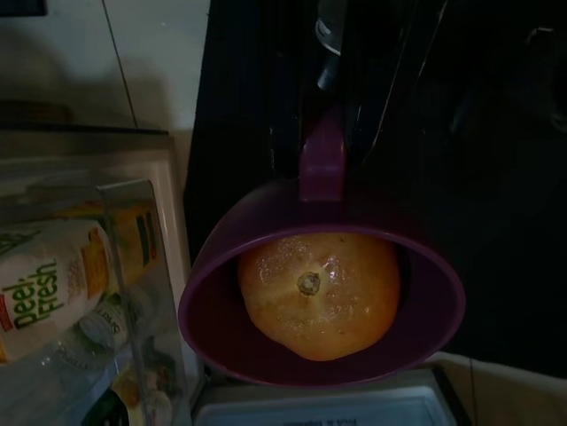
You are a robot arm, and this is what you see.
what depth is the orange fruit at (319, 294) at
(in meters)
0.119 m.
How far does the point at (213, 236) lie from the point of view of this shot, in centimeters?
12.5 cm.
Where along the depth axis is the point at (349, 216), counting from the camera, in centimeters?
8.0 cm.
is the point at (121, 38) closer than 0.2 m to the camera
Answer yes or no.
No.
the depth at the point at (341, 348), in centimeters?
12.7 cm.
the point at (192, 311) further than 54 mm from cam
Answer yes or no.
Yes.
